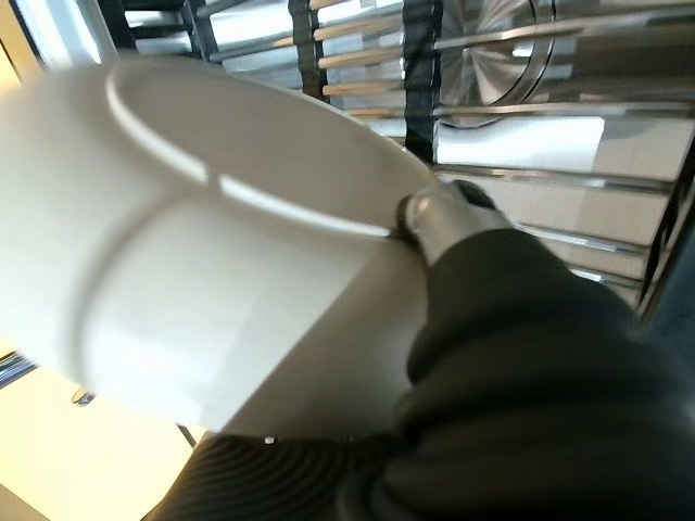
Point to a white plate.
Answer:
(216, 249)

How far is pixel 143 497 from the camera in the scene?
1.793ft

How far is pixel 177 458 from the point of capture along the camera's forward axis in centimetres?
57.8

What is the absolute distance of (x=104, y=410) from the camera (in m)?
0.453
